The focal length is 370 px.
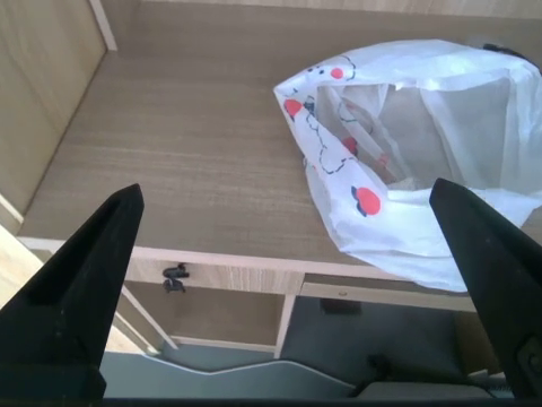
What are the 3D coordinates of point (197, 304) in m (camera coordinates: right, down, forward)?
(-0.186, 0.255, 0.910)

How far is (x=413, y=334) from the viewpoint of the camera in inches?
39.91

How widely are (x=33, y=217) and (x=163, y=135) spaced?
175 millimetres

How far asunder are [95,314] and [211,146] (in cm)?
37.4

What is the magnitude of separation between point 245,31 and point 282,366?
791mm

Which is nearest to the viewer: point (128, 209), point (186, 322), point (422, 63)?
point (128, 209)

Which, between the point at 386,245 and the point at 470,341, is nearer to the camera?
the point at 386,245

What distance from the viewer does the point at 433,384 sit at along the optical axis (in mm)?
945

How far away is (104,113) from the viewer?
47.4 cm

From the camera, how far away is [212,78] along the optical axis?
1.709 feet

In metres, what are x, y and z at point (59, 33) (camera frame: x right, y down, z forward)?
(-0.254, -0.204, 0.429)

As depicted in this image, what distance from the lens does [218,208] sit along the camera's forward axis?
1.317ft

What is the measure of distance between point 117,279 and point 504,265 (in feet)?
0.34

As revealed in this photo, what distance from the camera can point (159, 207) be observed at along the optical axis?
0.40 meters

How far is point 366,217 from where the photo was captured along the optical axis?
32.5 centimetres

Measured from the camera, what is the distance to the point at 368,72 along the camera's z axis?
420mm

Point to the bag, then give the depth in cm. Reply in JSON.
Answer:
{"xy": [431, 147], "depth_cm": 46.5}

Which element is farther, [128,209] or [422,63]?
[422,63]
